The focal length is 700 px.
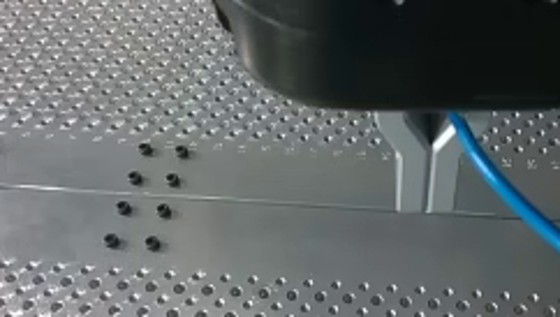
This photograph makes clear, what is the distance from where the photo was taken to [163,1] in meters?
0.729

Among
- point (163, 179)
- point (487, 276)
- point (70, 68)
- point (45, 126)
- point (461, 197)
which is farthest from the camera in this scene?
point (70, 68)

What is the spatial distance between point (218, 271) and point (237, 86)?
193 millimetres

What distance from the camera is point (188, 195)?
1.849ft

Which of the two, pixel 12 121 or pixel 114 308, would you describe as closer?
pixel 114 308

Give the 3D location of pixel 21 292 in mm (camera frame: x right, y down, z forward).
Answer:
(-179, 94, 520)

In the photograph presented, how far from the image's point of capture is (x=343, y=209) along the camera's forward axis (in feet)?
1.775

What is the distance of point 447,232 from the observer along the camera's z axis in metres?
0.518

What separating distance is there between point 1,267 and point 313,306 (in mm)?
227

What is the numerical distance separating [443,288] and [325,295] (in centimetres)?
8.4

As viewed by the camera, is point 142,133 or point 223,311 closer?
point 223,311

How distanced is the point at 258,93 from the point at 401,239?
19.8 cm

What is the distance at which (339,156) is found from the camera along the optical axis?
1.893ft

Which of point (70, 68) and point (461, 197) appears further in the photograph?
point (70, 68)

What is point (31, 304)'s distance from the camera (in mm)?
513

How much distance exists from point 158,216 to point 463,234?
23.3cm

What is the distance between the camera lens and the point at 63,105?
64.0 cm

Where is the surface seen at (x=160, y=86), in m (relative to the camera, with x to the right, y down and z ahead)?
(-0.105, -0.064, 0.648)

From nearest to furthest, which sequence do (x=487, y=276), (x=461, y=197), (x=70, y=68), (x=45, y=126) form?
(x=487, y=276) → (x=461, y=197) → (x=45, y=126) → (x=70, y=68)

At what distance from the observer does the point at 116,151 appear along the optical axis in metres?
0.599

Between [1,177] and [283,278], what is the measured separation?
24.7cm

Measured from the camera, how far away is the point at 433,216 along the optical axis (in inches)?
20.76

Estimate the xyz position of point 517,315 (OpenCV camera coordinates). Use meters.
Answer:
(0.163, 0.109, 0.469)
